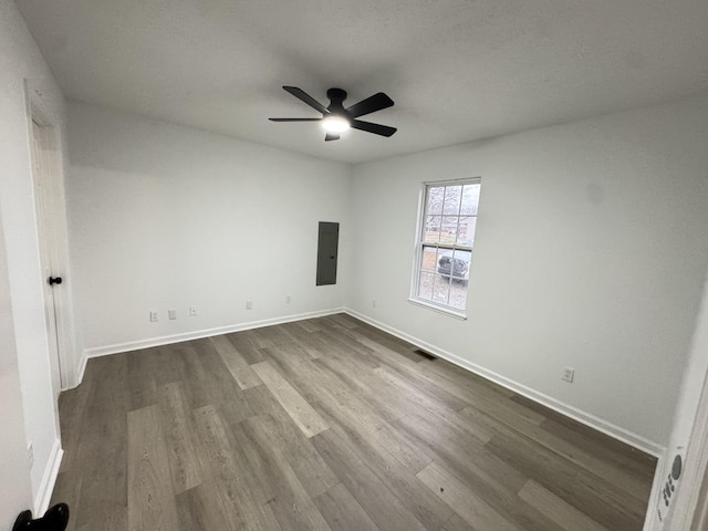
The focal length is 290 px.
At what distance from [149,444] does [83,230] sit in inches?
84.8

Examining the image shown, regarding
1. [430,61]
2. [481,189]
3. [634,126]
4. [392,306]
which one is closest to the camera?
[430,61]

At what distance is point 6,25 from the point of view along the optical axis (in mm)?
1282

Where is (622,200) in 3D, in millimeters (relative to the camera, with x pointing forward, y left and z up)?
(2186, -2035, 491)

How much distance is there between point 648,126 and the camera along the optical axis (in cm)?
205

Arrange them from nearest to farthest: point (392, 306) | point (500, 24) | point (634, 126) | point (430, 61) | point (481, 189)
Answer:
point (500, 24) → point (430, 61) → point (634, 126) → point (481, 189) → point (392, 306)

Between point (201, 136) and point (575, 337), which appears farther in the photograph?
point (201, 136)

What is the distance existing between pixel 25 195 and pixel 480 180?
137 inches

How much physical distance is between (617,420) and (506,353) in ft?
2.94

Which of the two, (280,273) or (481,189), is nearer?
(481,189)

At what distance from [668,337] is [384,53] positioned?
2711 mm

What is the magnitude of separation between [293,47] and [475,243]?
244 cm

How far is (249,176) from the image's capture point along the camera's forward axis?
3699 mm

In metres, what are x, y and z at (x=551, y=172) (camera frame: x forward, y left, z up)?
(2.54, -1.74, 0.82)

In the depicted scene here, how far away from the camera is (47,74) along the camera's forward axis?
1961 mm

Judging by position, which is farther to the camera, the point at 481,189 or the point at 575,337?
the point at 481,189

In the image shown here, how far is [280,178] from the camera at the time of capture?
13.0 feet

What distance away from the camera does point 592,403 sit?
2.37 m

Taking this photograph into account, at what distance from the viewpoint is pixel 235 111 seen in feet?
8.70

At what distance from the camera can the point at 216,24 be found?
1.52 metres

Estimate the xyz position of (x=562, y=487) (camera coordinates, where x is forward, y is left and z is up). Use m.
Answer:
(1.79, -1.29, -1.38)

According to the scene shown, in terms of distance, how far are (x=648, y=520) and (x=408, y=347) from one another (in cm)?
235

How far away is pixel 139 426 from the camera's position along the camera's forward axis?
6.76 feet
